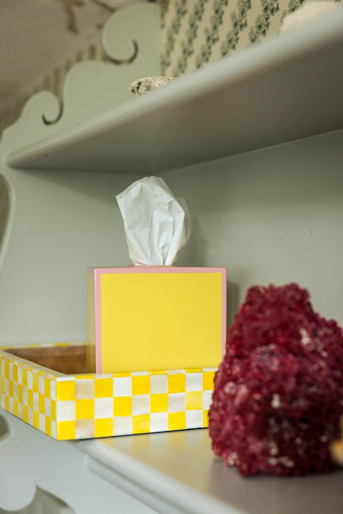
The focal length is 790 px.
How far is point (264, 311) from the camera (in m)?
0.636
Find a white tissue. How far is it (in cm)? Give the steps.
Position in the image: (153, 222)
Endpoints: (143, 179), (166, 265)
Size in pixels = sqrt((166 - 143)^2 + (265 - 179)^2) = 89 px
True size: about 9.8 cm
Depth = focal length * true size / size in pixels = 790 * 9.8 / 89 = 87.0 cm
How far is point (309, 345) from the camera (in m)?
0.614
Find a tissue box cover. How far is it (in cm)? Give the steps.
Position in the image: (156, 318)
Endpoints: (89, 322), (226, 313)
Size in pixels = sqrt((226 - 89)^2 + (322 - 313)^2) = 137 px
True size: about 14.4 cm
Depth = focal length * true size / size in pixels = 790 * 14.4 / 137 = 83.0 cm
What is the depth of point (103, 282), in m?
0.811
